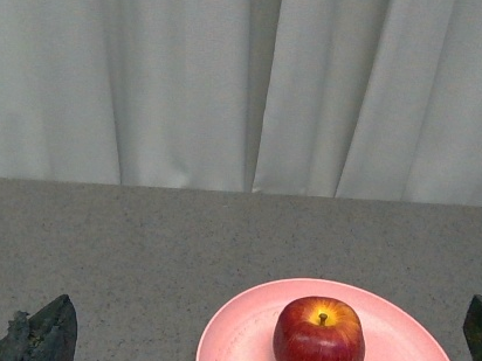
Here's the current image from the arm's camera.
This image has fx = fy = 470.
Is the apple at (318, 335) still farther away than 33 cm along the line the tool tip is pointing?
A: Yes
B: No
Answer: B
Looking at the wrist camera feed, what's the up/down separation between the apple at (318, 335) and the gripper's pointing line?
A: up by 19.2 cm
B: down by 19.2 cm
Answer: B
Sideways adjustment for the apple at (318, 335)?
A: left by 6.5 cm
B: right by 6.5 cm
Answer: B
